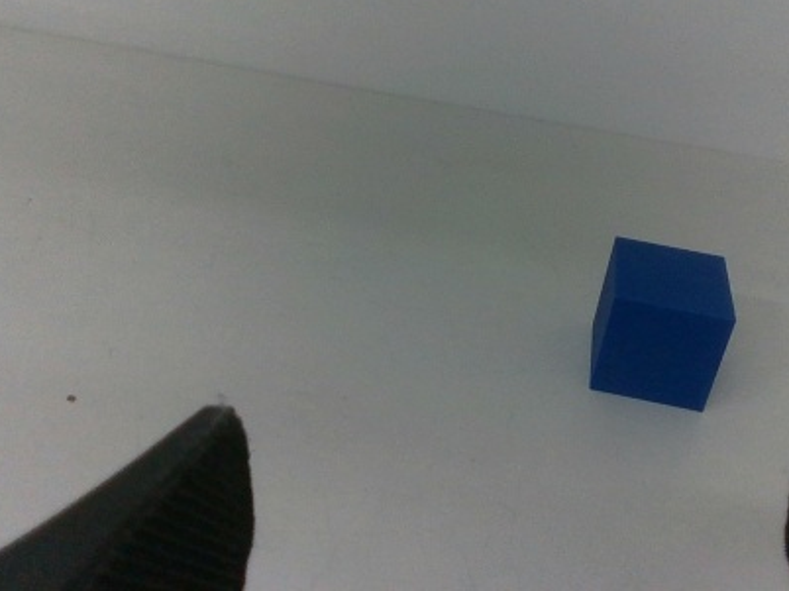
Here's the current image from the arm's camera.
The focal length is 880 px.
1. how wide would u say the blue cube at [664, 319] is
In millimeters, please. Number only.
53
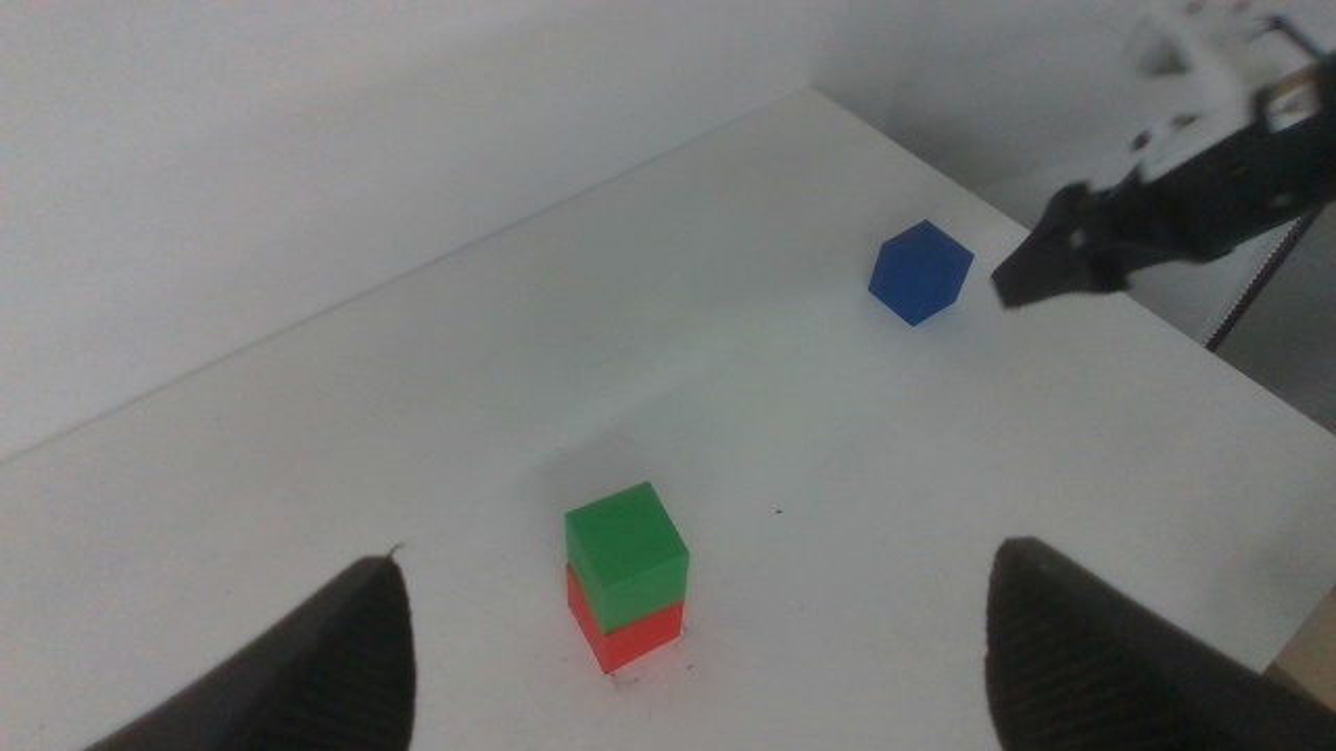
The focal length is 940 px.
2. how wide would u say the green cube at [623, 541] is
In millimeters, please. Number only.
60
